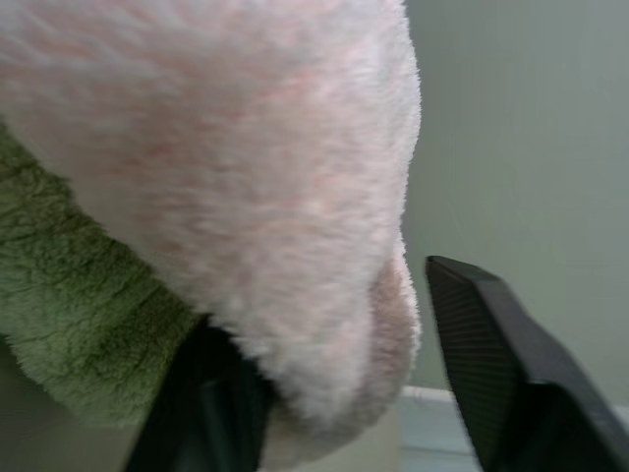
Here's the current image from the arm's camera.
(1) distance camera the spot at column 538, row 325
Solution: Maybe 6.9 cm.
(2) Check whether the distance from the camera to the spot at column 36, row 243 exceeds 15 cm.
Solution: No
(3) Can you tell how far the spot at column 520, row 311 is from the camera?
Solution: Around 7.2 cm.
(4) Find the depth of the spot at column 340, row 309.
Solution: It's about 6.4 cm away.
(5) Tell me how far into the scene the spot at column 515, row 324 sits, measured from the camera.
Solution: Somewhere near 6.7 cm.
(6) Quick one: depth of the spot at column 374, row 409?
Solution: Looks like 7.7 cm.
